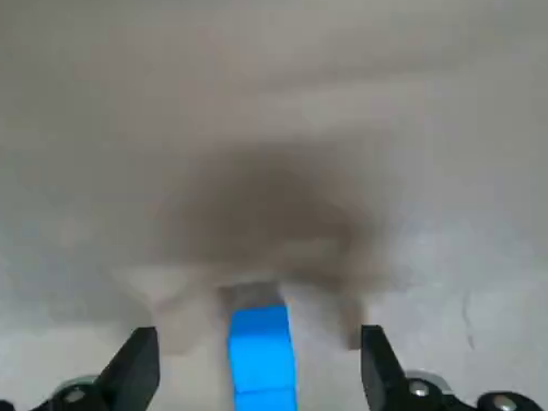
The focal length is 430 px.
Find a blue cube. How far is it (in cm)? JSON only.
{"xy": [259, 359], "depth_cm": 13.6}
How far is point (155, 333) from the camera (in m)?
0.140
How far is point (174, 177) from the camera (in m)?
0.144
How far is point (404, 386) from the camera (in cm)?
10.1
